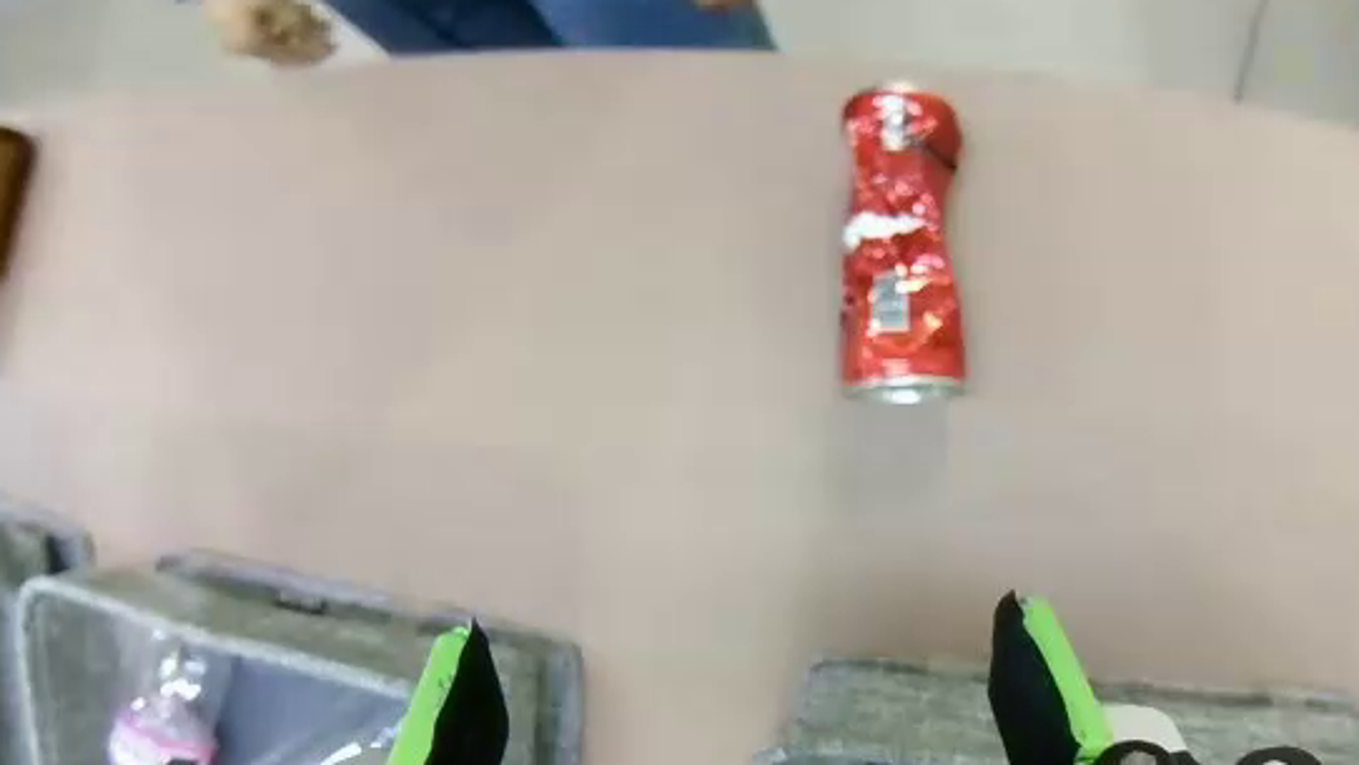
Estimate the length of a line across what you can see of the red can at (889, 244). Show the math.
True span ≈ 4.3 cm
Opposite edges: (843, 244), (949, 244)
Apparent span = 949 − 843 = 106 px
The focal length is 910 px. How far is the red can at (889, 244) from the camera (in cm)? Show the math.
Distance = focal length × true span / apparent span = 910 × 4.3 / 106 = 36.9 cm
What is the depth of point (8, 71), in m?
1.83
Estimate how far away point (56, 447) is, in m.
0.52
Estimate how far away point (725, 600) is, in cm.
40.0
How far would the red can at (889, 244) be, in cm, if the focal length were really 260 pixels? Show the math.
Distance = focal length × true span / apparent span = 260 × 4.3 / 106 = 10.5 cm
